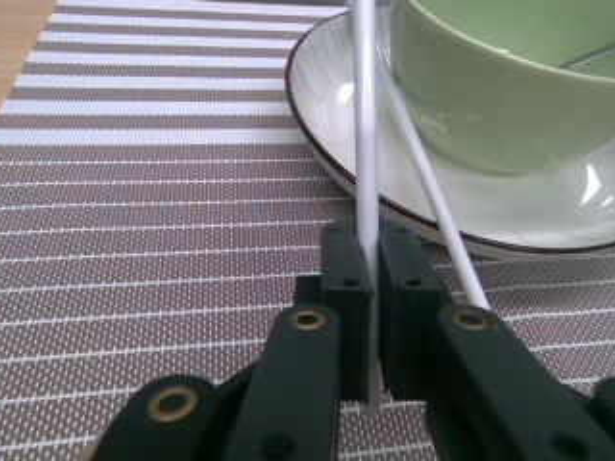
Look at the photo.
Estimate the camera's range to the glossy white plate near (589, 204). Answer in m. I'd say 0.182 metres.
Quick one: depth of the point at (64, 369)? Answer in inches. I'd estimate 5.2 inches.
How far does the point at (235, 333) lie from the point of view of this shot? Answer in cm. 14.4 centimetres, roughly.
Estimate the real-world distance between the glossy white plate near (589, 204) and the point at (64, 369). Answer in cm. ~21.6 centimetres
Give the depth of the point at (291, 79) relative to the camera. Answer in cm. It's 18.2 centimetres away.
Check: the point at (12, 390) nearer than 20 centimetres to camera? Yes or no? yes
